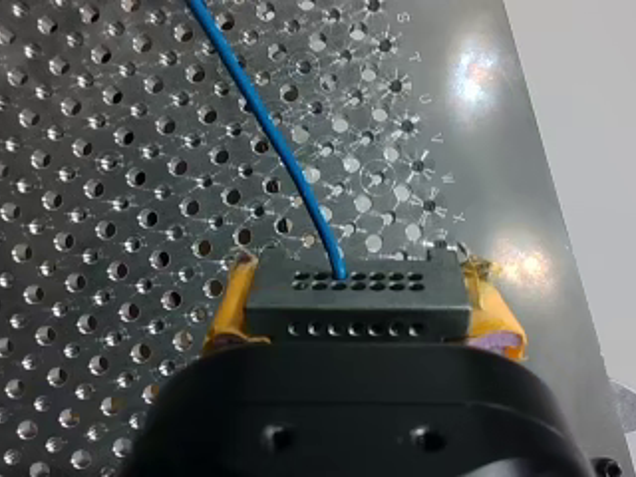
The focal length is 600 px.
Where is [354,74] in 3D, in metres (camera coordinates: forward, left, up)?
(0.298, -0.018, 0.081)

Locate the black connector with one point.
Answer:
(354, 293)

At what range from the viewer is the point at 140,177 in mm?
301

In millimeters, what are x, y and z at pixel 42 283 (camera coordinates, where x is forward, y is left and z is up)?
(297, 131, -22)

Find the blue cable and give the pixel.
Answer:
(275, 140)

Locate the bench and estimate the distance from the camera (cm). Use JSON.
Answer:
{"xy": [56, 199], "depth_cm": 30.2}

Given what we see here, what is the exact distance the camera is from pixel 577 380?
11.52 inches

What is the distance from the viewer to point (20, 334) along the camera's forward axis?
296 mm

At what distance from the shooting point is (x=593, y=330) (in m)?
0.292

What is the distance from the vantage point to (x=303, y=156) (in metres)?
0.299

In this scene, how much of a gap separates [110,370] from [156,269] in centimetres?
5.4

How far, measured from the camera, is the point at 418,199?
29.8cm

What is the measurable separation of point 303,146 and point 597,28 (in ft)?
0.536

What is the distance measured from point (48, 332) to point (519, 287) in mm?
232

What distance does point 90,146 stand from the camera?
30.2 cm

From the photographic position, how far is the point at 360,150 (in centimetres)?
29.8

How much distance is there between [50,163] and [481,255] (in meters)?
0.214
